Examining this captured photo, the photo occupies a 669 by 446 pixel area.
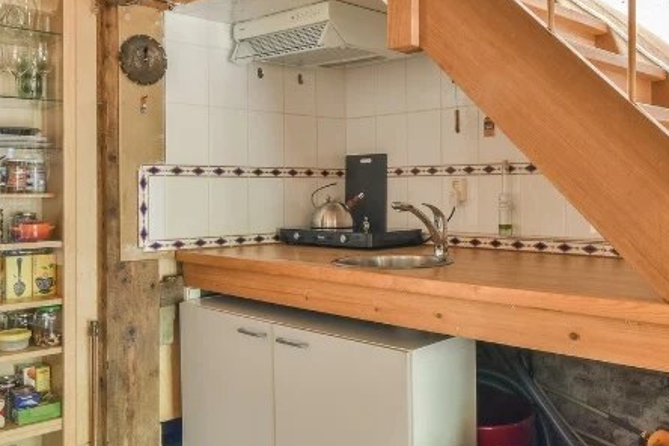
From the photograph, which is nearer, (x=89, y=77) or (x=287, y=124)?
(x=89, y=77)

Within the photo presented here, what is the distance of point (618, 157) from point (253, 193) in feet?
6.44

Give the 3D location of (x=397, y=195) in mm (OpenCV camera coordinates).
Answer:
(286, -126, 3080)

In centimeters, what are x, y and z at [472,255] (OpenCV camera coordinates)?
(54, 12, 264)

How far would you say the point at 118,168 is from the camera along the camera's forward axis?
2.74 m

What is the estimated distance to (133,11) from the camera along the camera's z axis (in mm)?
2758

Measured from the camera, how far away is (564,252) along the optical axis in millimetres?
2499

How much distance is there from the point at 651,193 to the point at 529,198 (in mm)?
1182

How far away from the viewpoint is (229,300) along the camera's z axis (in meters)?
2.87

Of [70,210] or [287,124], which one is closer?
[70,210]

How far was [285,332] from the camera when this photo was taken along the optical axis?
7.84ft

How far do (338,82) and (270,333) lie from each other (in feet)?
4.67

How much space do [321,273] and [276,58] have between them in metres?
1.12

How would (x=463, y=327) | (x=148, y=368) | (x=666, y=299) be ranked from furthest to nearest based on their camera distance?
1. (x=148, y=368)
2. (x=463, y=327)
3. (x=666, y=299)

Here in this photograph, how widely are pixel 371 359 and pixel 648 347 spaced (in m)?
0.85

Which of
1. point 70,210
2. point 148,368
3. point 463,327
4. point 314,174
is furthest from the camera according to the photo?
point 314,174

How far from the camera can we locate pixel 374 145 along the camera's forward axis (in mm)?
3209

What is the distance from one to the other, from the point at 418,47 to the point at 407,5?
0.38 feet

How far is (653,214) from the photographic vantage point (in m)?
1.43

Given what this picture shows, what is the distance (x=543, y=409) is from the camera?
95.6 inches

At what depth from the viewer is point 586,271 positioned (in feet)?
6.66

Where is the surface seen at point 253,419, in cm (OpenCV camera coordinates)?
(-29, 71, 254)

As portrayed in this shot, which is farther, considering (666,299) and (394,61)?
(394,61)
